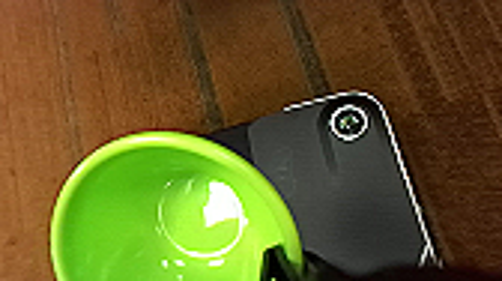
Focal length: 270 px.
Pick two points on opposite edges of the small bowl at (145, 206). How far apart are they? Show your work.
Real size: about 13.3 cm
Opposite edges: (55, 206), (282, 206)
Size in the image = 282 - 55 = 227 px
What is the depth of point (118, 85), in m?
1.015
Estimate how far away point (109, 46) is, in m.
1.049
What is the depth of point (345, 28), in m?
0.723
